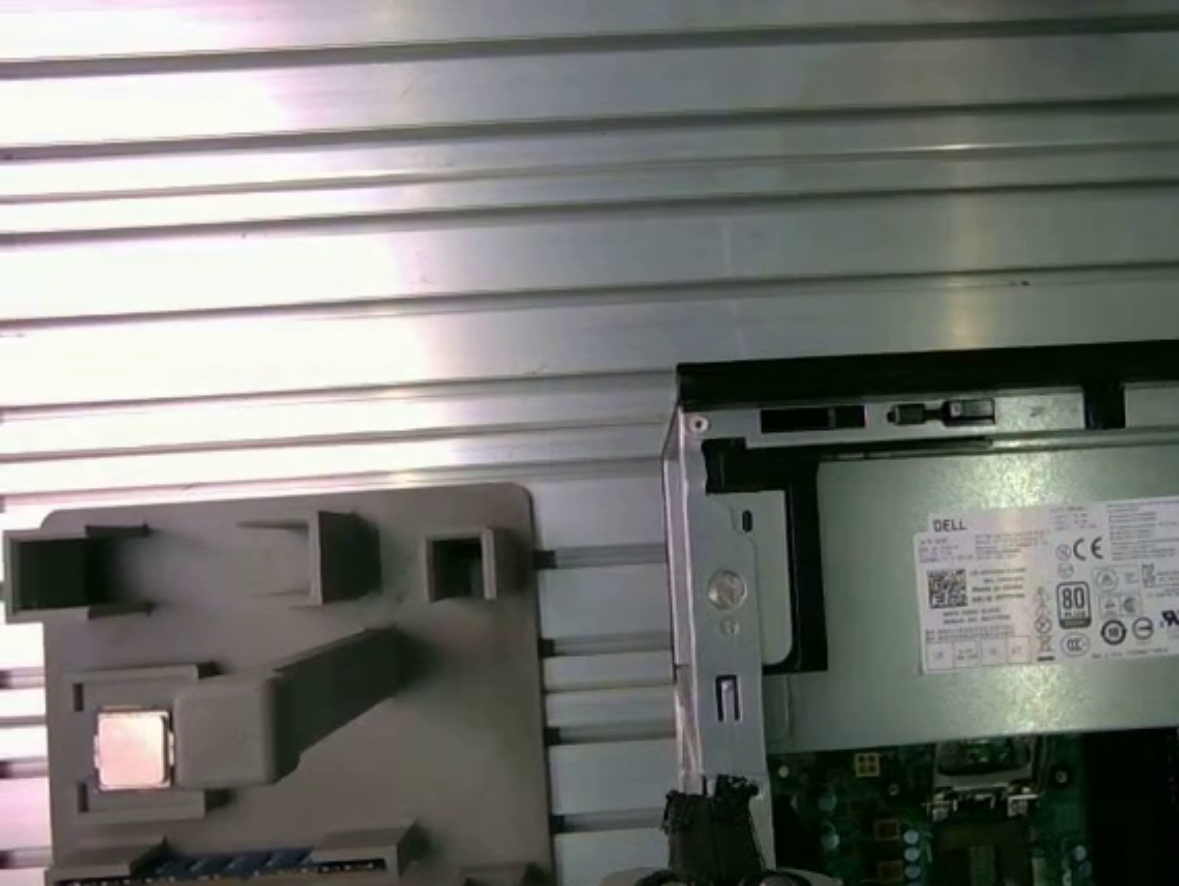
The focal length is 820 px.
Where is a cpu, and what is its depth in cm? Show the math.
Pixel: (131, 752)
Opposite edges: (133, 709), (133, 789)
Span in pixels = 789 - 709 = 80 px
Real span ≈ 3.4 cm
Depth = focal length × real span / span in pixels = 820 × 3.4 / 80 = 34.9 cm
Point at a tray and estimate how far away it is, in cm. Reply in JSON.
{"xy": [313, 706], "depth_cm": 26.5}
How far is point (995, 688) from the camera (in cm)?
21.7
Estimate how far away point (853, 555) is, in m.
0.216
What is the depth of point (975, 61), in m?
0.385
